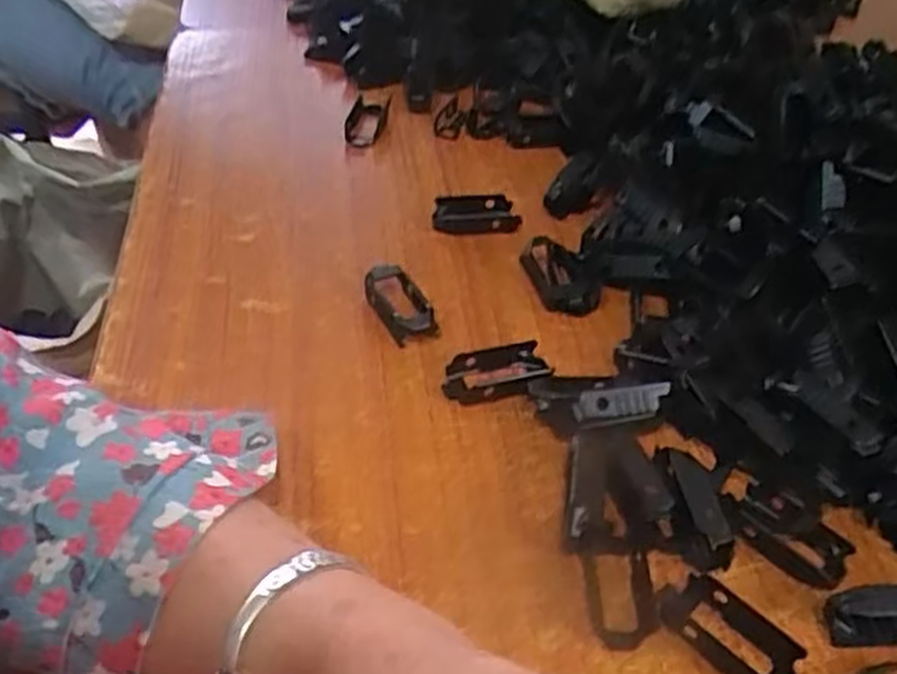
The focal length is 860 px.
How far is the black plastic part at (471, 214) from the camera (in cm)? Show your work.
Endpoints: (431, 220), (521, 216)
Real size ≈ 5.1 cm
Size in pixels = √((521 - 431)² + (220 - 216)²) = 90 px
Distance = focal length × real size / size in pixels = 860 × 5.1 / 90 = 48.7 cm
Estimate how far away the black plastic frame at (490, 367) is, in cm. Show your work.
Endpoints: (441, 389), (550, 366)
Real size ≈ 5.1 cm
Size in pixels = √((550 - 441)² + (389 - 366)²) = 111 px
Distance = focal length × real size / size in pixels = 860 × 5.1 / 111 = 39.5 cm
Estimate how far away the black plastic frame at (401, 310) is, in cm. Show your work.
Endpoints: (376, 265), (426, 336)
Real size ≈ 4.2 cm
Size in pixels = √((426 - 376)² + (336 - 265)²) = 87 px
Distance = focal length × real size / size in pixels = 860 × 4.2 / 87 = 41.5 cm
